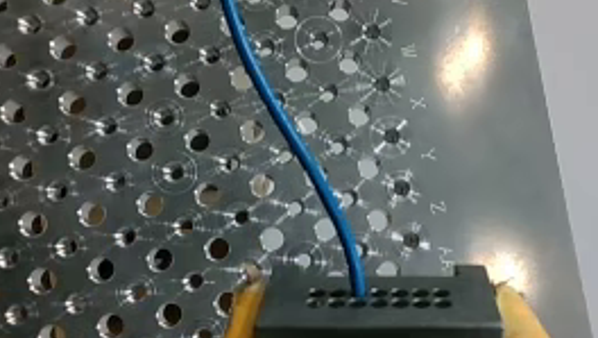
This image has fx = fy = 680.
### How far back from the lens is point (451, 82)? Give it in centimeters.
About 25.8 cm

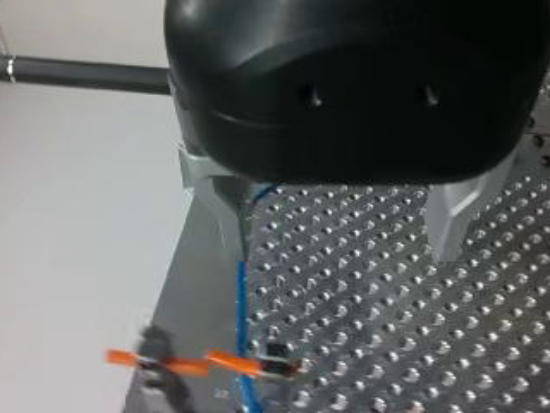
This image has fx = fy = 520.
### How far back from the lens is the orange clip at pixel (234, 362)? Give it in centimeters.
About 11.2 cm

